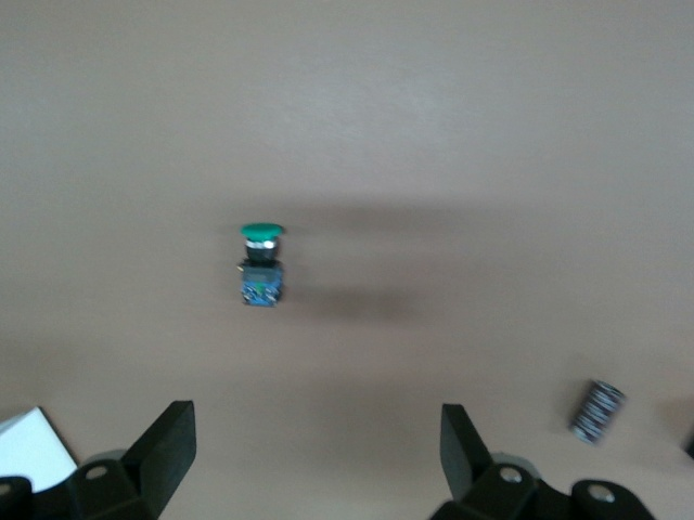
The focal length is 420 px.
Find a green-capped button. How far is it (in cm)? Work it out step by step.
Position in the image: (258, 232)
Edge pixels: (241, 232), (281, 232)
Span in pixels = 281 - 241 = 40 px
True span ≈ 3.8 cm
Depth = focal length · true span / span in pixels = 420 · 3.8 / 40 = 39.9 cm
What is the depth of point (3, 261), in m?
0.445
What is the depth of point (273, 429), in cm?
48.1
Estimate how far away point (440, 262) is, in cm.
42.5
